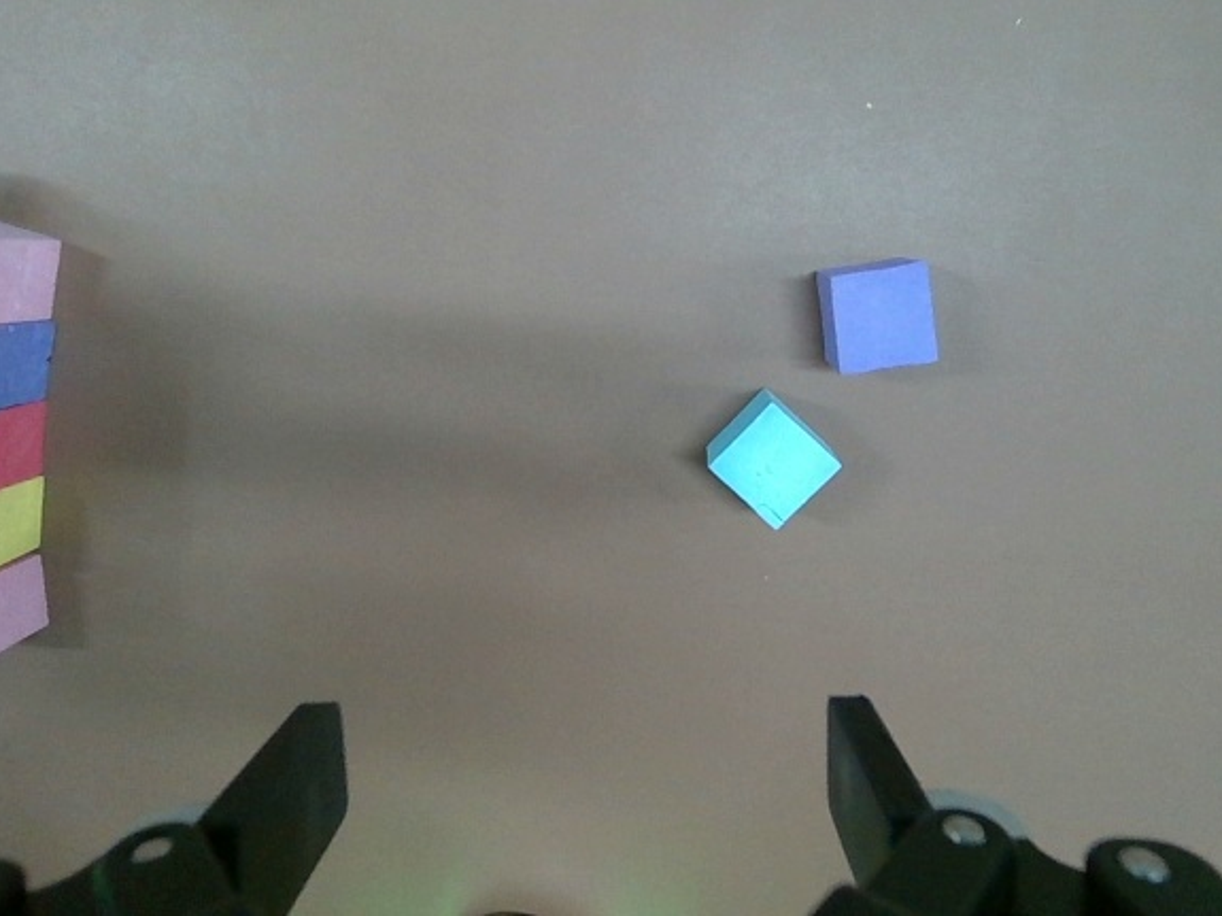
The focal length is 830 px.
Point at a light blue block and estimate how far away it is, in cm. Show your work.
Position in the image: (768, 453)
Edges: (737, 492), (804, 426)
Size in pixels = √((804 − 737)² + (492 − 426)²) = 94 px
True size ≈ 5.9 cm
Distance from the camera = focal length × true size ÷ size in pixels = 830 × 5.9 ÷ 94 = 52.1 cm
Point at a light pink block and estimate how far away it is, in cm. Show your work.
Position in the image: (7, 266)
Edges: (9, 226), (9, 321)
Size in pixels = 321 − 226 = 95 px
True size ≈ 6.5 cm
Distance from the camera = focal length × true size ÷ size in pixels = 830 × 6.5 ÷ 95 = 56.8 cm
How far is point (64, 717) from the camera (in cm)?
64.9
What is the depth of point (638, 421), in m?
0.575
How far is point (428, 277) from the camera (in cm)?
56.6
